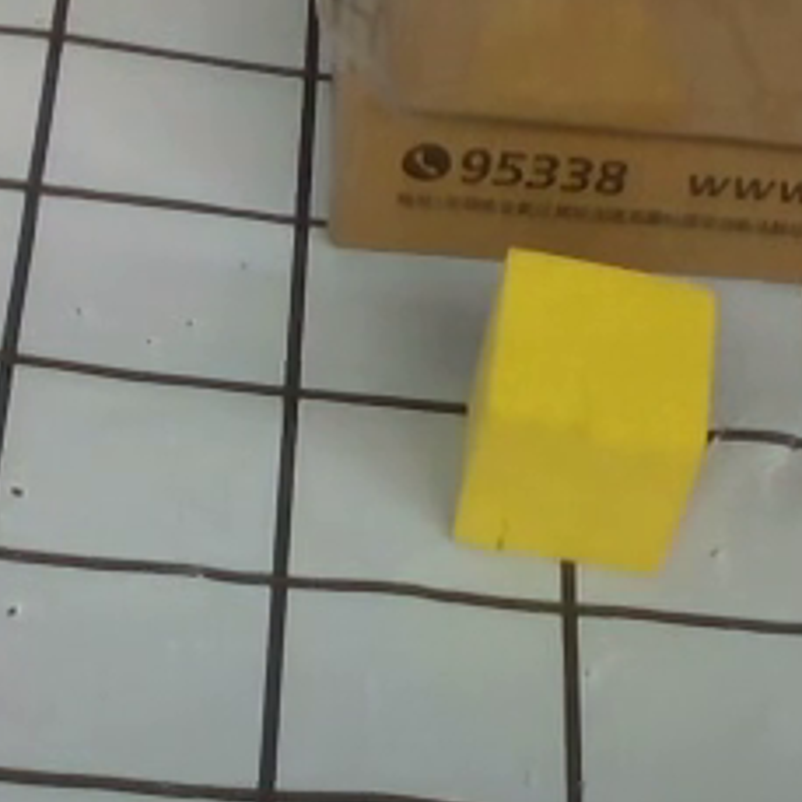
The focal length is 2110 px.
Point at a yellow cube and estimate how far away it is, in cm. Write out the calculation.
Position in the image: (590, 411)
Edge pixels: (568, 557), (611, 269)
Span in pixels = √((611 − 568)² + (557 − 269)²) = 291 px
Real span ≈ 4.8 cm
Depth = focal length × real span / span in pixels = 2110 × 4.8 / 291 = 34.8 cm
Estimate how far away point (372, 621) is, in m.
0.348
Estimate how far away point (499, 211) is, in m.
0.382
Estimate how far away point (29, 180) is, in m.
0.390
